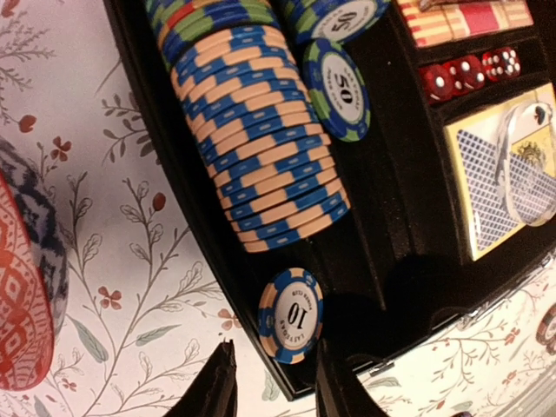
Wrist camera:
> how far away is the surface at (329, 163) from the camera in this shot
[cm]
approximately 8.8 centimeters
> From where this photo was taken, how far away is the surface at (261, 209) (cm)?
approximately 8.3 centimeters
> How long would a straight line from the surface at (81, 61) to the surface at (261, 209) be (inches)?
approximately 4.3 inches
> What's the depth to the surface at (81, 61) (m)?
approximately 0.104 meters
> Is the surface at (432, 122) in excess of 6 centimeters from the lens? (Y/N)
Y
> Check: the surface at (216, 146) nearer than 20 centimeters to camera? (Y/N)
Y
